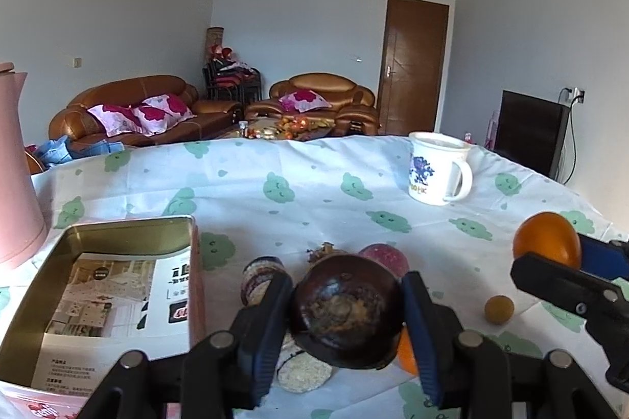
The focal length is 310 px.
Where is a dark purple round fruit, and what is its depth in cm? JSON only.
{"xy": [345, 319], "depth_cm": 10.0}
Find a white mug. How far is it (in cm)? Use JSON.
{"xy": [441, 178], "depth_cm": 45.1}
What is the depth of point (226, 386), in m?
0.064
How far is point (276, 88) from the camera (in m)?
3.877
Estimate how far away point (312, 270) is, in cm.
11.0
